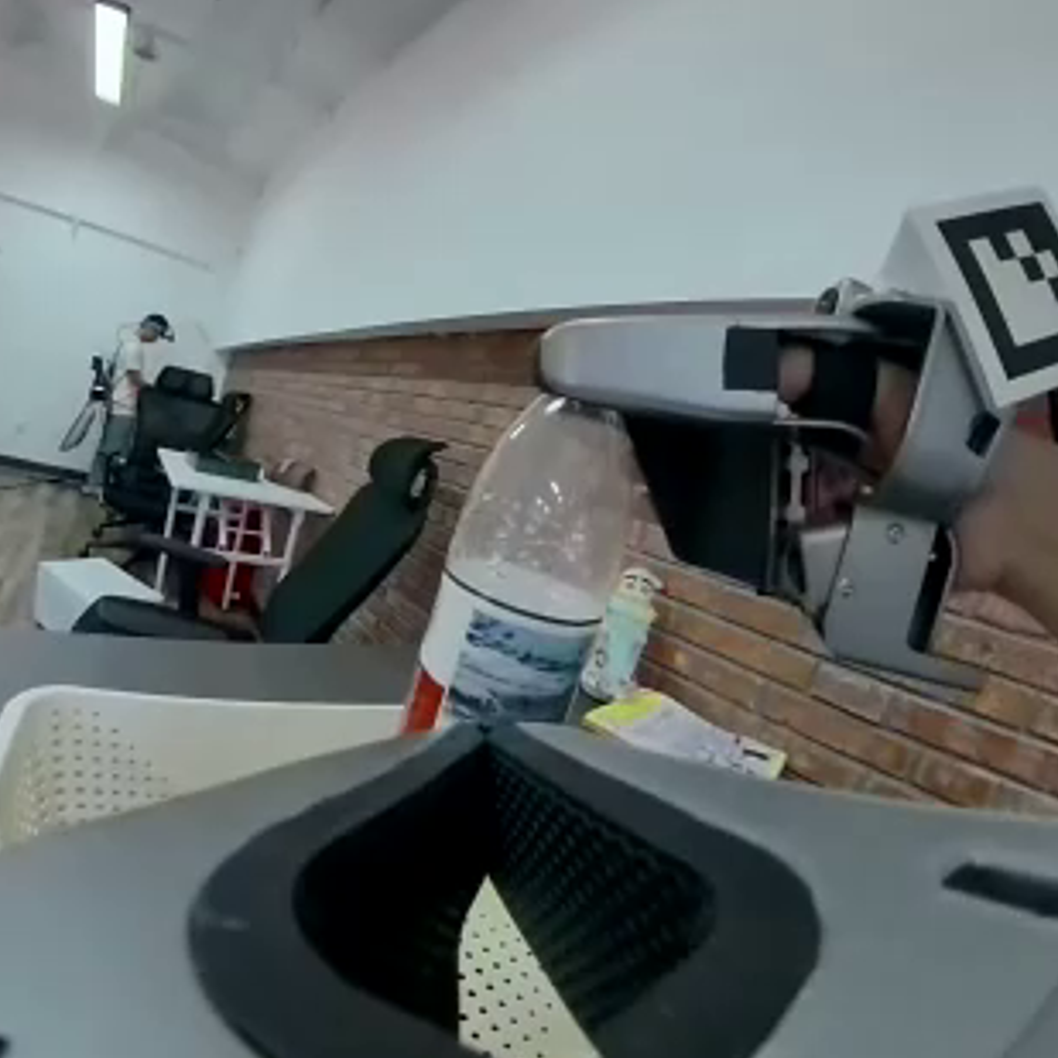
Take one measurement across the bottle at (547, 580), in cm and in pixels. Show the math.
Real size ≈ 5.8 cm
Edges: (450, 552), (608, 599)
Apparent size = √((608 − 450)² + (599 − 552)²) = 165 px
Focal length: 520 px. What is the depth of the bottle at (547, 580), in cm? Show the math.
Distance from the camera = focal length × real size / apparent size = 520 × 5.8 / 165 = 18.3 cm
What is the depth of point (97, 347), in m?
3.834
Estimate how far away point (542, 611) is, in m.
0.170
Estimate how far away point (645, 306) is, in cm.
87.8
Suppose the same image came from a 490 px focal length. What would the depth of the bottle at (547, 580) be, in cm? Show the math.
Distance from the camera = focal length × real size / apparent size = 490 × 5.8 / 165 = 17.2 cm
